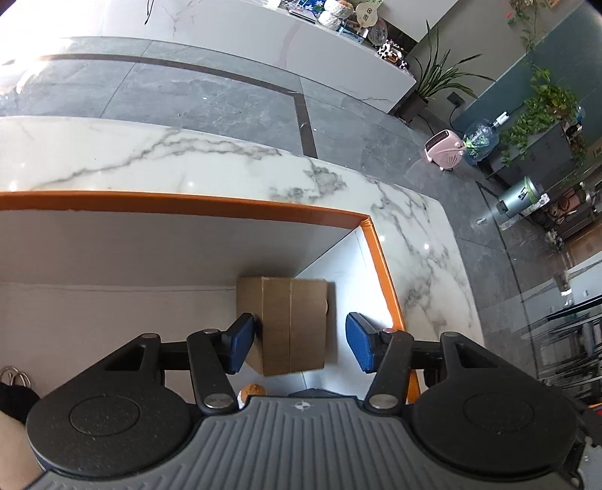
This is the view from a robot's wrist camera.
For this image, determine the depth of the spot at (407, 104).
(A) 73 in
(B) 142 in
Answer:
(A) 73 in
For this image, determine the depth of the spot at (110, 54).
(A) 33 in
(B) 54 in
Answer:
(A) 33 in
For this image, determine the depth of the spot at (495, 192).
(A) 195 in
(B) 97 in
Answer:
(B) 97 in
For this image, determine the depth of the spot at (510, 383).
(A) 2 in
(B) 1 in
Answer:
(A) 2 in
For this image, determine the depth of the spot at (465, 88).
(A) 35 in
(B) 66 in
Answer:
(B) 66 in
